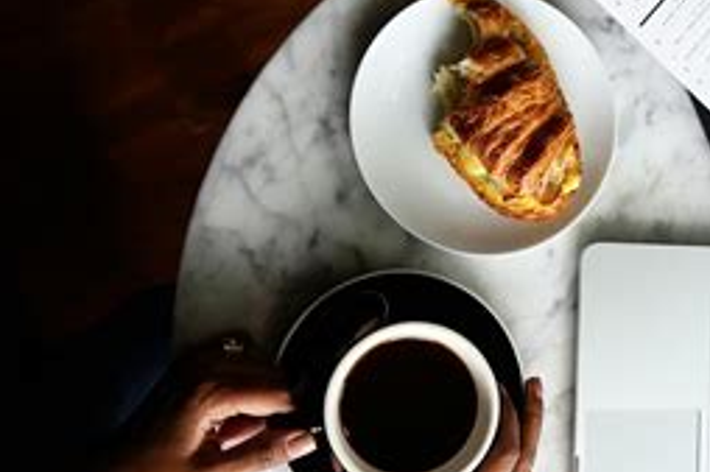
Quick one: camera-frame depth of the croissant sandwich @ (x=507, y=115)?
1.22 metres

